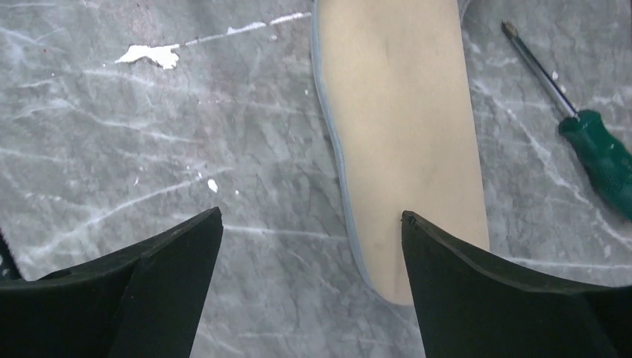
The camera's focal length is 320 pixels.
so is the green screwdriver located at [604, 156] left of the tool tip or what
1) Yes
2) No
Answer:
2
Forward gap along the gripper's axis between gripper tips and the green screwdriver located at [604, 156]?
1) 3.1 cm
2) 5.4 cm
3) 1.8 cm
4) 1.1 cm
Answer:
2
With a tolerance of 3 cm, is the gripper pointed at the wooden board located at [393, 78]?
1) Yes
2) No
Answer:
2
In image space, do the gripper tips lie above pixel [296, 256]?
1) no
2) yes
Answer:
2
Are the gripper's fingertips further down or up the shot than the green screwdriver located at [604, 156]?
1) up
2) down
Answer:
2
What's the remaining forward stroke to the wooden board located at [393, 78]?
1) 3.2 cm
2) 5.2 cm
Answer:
2
